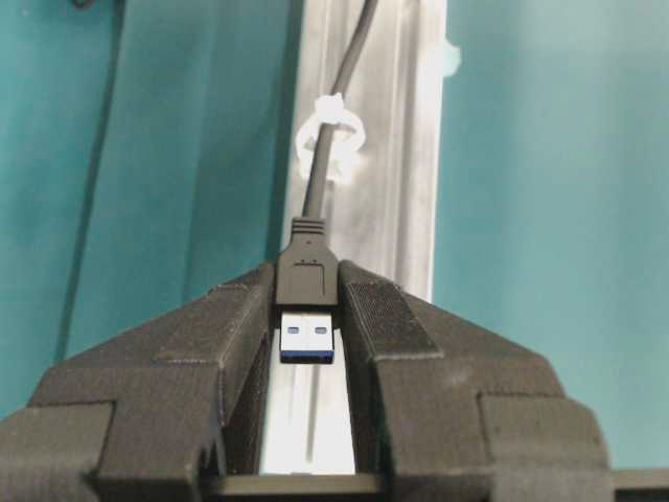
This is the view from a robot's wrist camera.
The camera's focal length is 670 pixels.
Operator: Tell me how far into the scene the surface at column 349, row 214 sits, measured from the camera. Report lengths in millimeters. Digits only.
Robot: 277
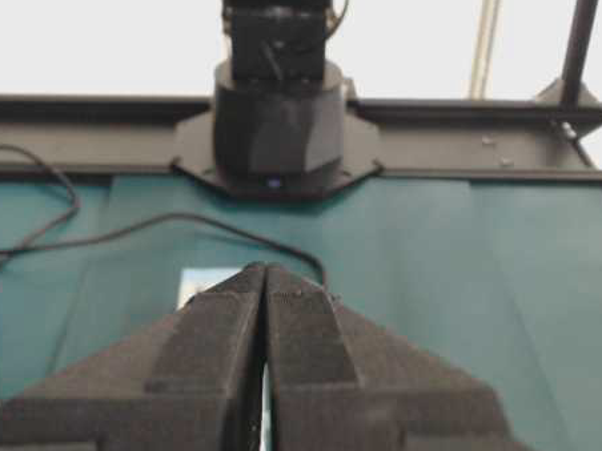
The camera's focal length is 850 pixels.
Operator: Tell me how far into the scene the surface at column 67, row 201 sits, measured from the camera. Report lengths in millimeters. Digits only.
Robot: 779
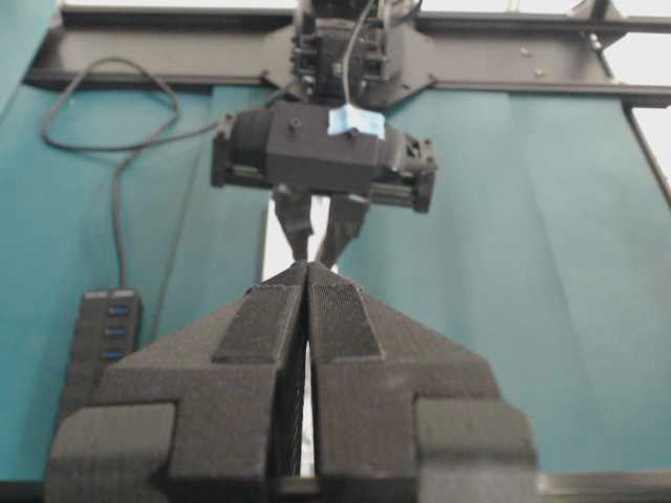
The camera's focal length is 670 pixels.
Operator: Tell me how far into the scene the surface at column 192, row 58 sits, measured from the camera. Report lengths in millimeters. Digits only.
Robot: 835
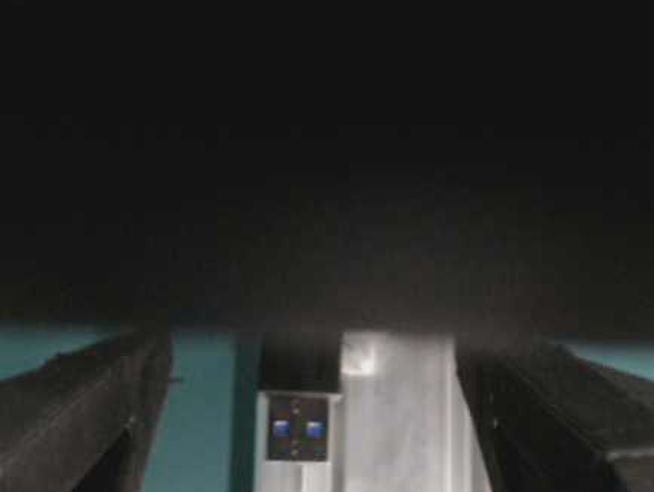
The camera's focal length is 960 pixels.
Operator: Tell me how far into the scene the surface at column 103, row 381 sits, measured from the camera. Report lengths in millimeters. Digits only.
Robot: 117
